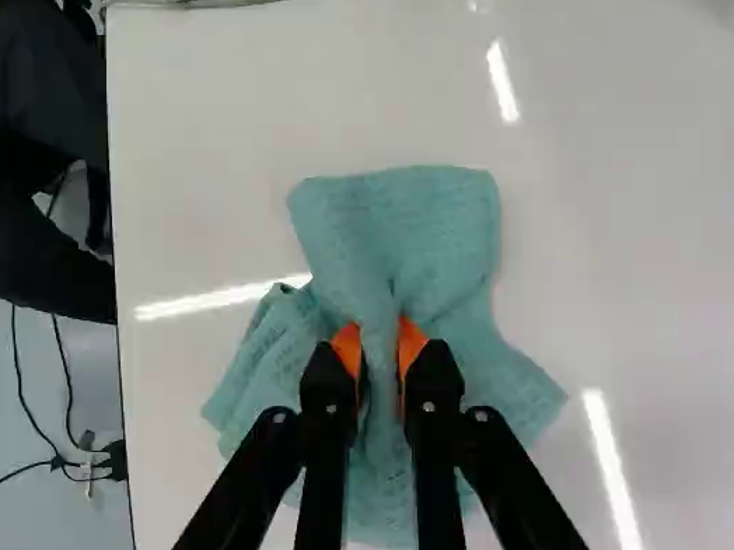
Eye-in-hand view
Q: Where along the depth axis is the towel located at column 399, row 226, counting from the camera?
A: Approx. 19.8 centimetres
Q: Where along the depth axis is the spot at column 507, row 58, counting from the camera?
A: Approx. 23.4 centimetres
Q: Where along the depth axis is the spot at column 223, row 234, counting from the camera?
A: Approx. 23.3 centimetres
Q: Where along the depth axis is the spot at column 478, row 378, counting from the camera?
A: Approx. 18.5 centimetres
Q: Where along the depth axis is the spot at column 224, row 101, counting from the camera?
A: Approx. 25.3 centimetres
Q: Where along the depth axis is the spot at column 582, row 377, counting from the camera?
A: Approx. 19.1 centimetres
